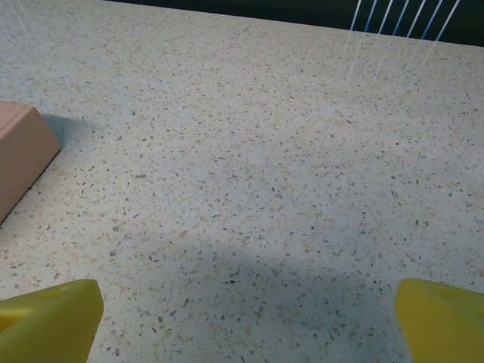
Query: Distance, please: fingertips to the paper box located at (19, 155).
Result: Looks like 185 millimetres.
